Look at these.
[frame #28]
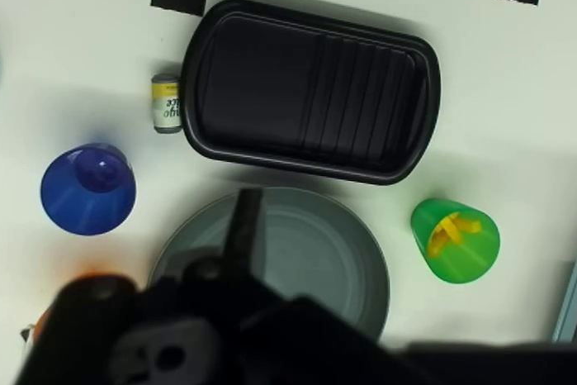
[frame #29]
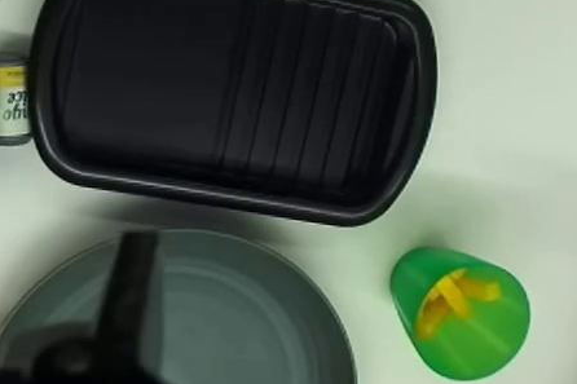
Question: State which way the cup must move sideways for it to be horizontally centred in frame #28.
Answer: Left.

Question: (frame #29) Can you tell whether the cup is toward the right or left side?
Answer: Right.

